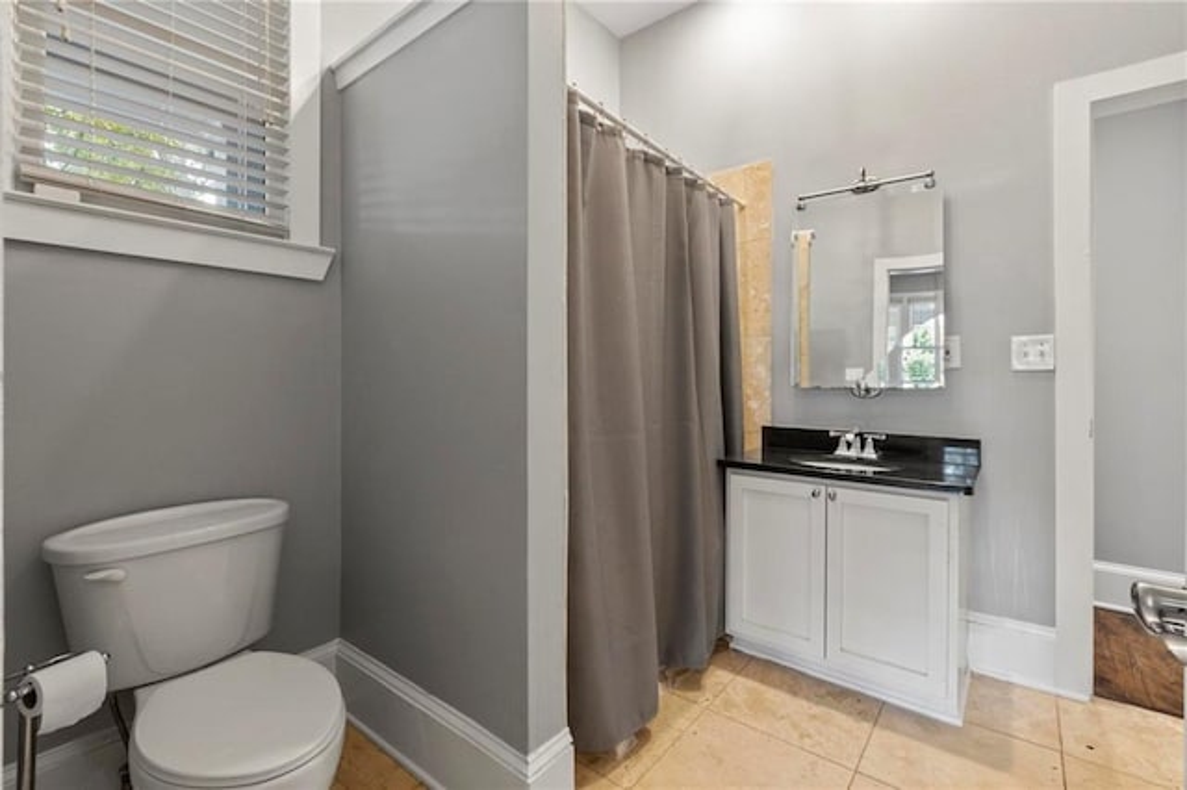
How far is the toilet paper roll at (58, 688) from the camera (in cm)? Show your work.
Endpoints: (20, 710), (107, 670)
Real size ≈ 17.8 cm
Size in pixels = √((107 - 20)² + (710 - 670)²) = 96 px
Focal length ≈ 610 px
Distance = focal length × real size / size in pixels = 610 × 17.8 / 96 = 113.1 cm
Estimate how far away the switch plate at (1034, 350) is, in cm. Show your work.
Endpoints: (1010, 352), (1054, 352)
Real size ≈ 15.1 cm
Size in pixels = 1054 - 1010 = 44 px
Distance = focal length × real size / size in pixels = 610 × 15.1 / 44 = 209.3 cm
